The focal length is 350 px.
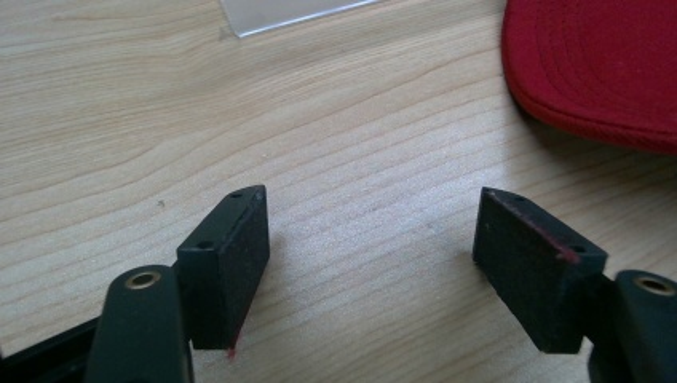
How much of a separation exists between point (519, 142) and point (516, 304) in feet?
0.367

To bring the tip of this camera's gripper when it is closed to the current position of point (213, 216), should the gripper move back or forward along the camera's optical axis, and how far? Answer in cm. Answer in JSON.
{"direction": "back", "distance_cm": 2.3}

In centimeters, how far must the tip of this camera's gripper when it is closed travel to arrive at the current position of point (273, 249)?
5.3

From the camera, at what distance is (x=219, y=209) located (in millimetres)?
94

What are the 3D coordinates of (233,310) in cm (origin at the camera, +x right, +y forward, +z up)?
(-2.6, 8.4, -2.9)

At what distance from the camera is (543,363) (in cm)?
14.0

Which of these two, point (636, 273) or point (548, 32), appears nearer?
point (636, 273)

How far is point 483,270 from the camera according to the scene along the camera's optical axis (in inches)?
5.53

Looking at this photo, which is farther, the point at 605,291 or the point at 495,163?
the point at 495,163

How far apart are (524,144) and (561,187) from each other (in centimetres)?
2.8

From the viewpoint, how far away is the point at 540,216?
0.094 metres

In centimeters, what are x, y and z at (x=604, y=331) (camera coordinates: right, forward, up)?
(5.7, 7.4, -3.0)

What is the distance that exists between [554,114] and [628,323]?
0.441ft

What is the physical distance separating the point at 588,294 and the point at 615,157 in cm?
14.8

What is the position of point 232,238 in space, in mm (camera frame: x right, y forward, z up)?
(-25, 82, -11)

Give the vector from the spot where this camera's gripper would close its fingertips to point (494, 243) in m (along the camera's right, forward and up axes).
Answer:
(0.042, 0.002, -0.010)

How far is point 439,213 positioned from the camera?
0.532ft

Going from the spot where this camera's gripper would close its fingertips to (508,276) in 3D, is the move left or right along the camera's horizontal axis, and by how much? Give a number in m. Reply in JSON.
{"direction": "right", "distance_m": 0.040}

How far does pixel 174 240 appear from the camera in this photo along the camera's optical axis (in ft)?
0.467

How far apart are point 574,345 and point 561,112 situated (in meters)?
0.126

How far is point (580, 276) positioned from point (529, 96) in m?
0.132

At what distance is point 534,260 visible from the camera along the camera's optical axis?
8.8cm

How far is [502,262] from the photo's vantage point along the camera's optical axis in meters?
0.107

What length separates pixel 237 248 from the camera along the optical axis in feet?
0.279

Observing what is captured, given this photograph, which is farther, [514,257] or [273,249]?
[273,249]
